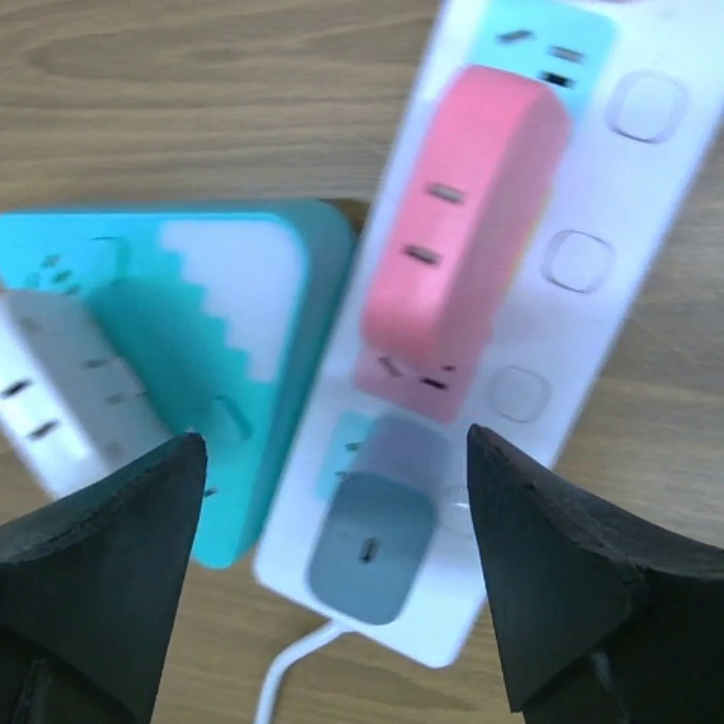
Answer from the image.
With a tolerance of 5 centimetres, is the gripper pointed at the power strip seen at column 682, row 53? Reply YES or NO.

NO

With a tolerance of 3 centimetres, is the gripper pointed at the plug seen at column 68, row 404? Reply YES or NO.

NO

How far is it, along the gripper's heading, from the fingertips to the power strip seen at column 682, row 53?

~7.9 centimetres

